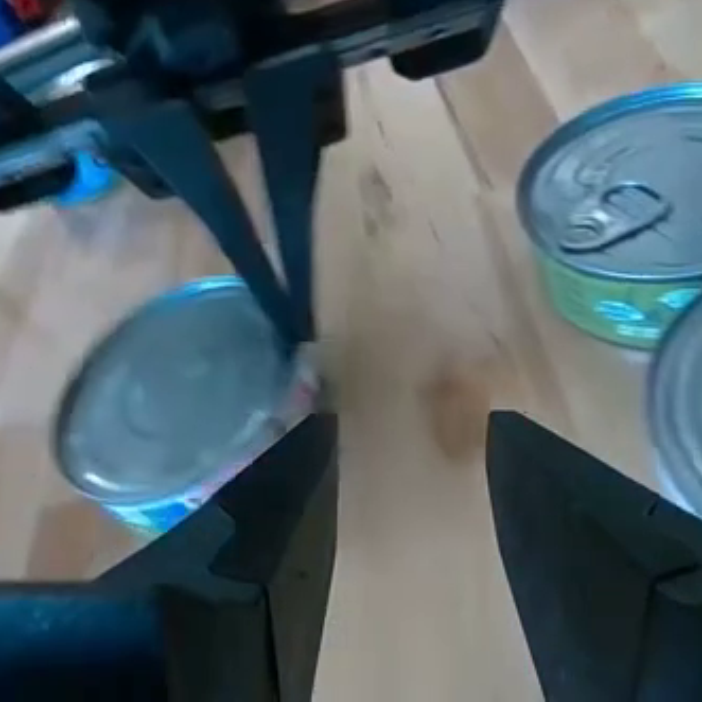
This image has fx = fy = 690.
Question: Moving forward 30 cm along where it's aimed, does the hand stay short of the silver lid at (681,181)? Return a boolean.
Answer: False

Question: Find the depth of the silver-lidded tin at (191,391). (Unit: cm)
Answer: 21.4

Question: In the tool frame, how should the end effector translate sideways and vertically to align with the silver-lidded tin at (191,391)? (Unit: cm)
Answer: left: 6.2 and down: 3.7

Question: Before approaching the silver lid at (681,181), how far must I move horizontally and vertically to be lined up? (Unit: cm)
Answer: right: 8.2 and up: 2.7

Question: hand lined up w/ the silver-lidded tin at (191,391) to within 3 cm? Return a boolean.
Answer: False

